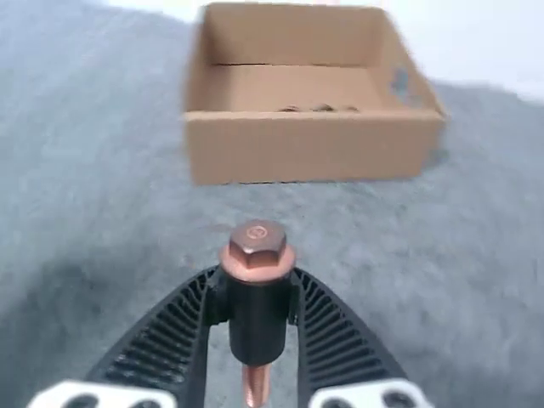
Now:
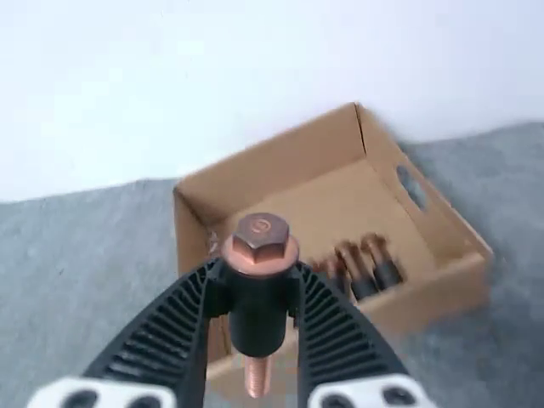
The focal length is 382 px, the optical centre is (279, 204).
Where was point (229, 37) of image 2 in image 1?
out of view
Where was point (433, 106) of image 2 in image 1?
[442, 41]
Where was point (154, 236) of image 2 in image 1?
[159, 58]
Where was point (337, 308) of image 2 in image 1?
on the gripper
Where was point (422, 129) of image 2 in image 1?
[425, 61]
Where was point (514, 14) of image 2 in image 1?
out of view
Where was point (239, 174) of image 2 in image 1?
[262, 26]
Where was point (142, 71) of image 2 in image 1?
out of view
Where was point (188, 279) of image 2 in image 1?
on the gripper
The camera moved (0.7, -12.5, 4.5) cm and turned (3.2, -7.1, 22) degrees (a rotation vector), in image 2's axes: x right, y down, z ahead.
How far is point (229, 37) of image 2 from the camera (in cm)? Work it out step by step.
Same point in image 1: out of view, so can't triangulate
Depth by eye: about 33.6 cm
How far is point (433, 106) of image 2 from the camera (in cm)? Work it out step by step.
Same point in image 1: (442, 41)
Lens distortion: small
Corrected for the turn = (442, 41) rotated by (-3.2, 7.1, -22) degrees = (422, -1)
Parallax in y = -1 - 106 = -107 px
Pixels from centre = -1 - 204 = -205 px
Depth = (focal length * move down - pixels from centre * move ahead) / parallax = (382 * (-12.5) - (-205) * 4.5) / (-107) = (-4775 - (-922.5)) / (-107) = -3852.5 / (-107) = 36.0 cm
